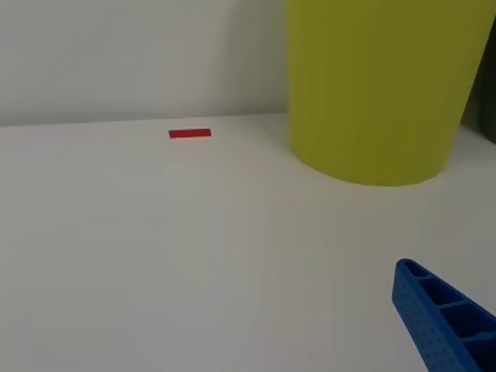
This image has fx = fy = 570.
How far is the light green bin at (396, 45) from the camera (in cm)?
48.4
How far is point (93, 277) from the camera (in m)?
0.423
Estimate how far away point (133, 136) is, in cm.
63.5
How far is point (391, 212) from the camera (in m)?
0.488
